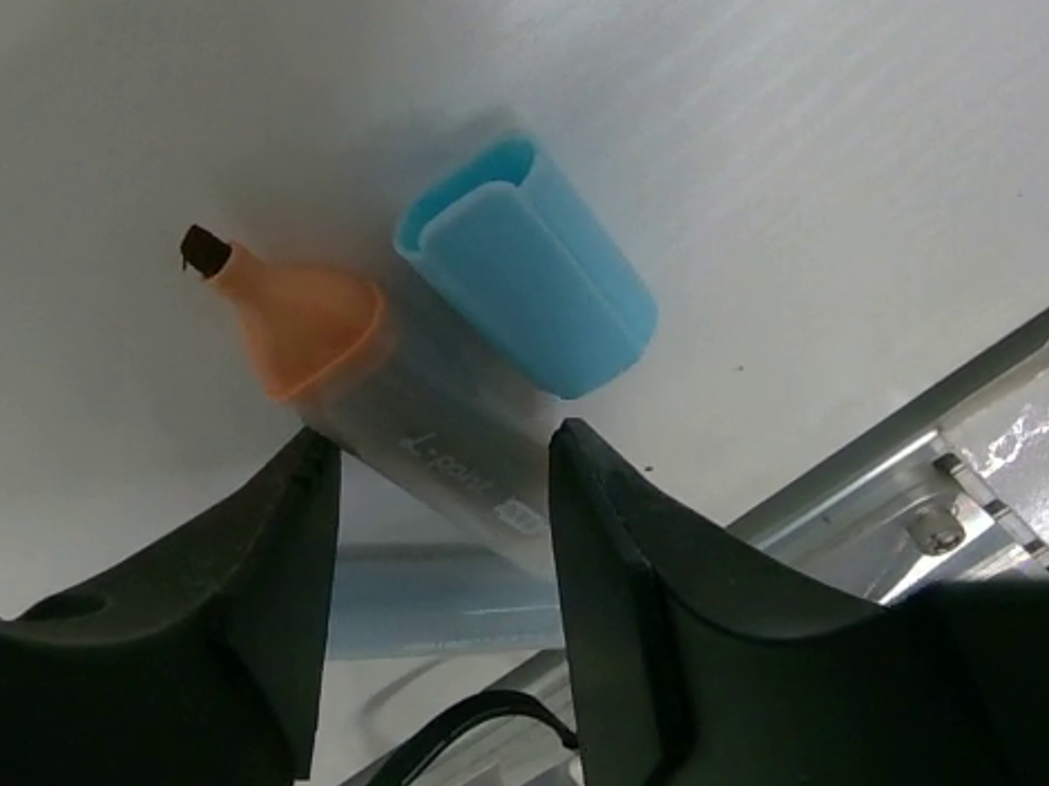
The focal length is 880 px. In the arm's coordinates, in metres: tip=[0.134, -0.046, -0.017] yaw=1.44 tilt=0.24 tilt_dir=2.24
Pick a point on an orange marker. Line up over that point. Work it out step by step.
Orange marker: pixel (382, 391)
Where the gripper would land: (443, 436)
Error right in the picture ~ -0.009 m
Error up in the picture ~ 0.018 m
Picture right, in the arm's axes = (cos(yaw), sin(yaw)) = (cos(1.44), sin(1.44)) = (0.130, 0.991)
Picture up, in the arm's axes = (-sin(yaw), cos(yaw)) = (-0.991, 0.130)
Move = error right * picture right + error up * picture up = -0.009 * (0.130, 0.991) + 0.018 * (-0.991, 0.130) = (-0.019, -0.007) m
Goal = tip + move = (0.134, -0.046) + (-0.019, -0.007) = (0.115, -0.053) m
Length of the move = sqrt((-0.019)**2 + (-0.007)**2) = 0.02025 m
Lined up to begin with (within 0.02 m)? 0.02025 >= 0.02, so no
